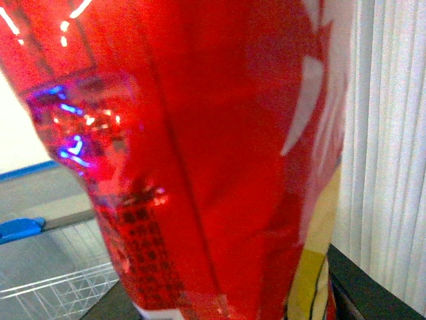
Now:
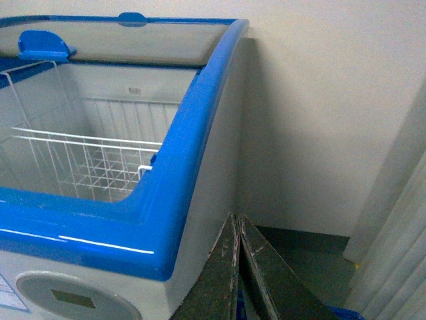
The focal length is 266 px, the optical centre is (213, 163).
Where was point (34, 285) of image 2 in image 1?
out of view
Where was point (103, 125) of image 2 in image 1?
[78, 252]
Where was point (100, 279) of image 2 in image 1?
out of view
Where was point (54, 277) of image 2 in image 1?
out of view
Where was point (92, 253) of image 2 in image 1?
out of view
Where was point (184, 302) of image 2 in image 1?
on the gripper
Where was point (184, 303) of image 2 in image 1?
on the gripper
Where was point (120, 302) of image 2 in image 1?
out of view
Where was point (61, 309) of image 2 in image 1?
out of view
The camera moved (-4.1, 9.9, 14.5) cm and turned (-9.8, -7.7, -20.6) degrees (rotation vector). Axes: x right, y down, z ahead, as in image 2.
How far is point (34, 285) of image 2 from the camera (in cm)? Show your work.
In image 1: out of view, so can't triangulate
Depth ≈ 20.3 cm
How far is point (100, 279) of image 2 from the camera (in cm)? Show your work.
In image 1: out of view, so can't triangulate
Depth ≈ 17.7 cm
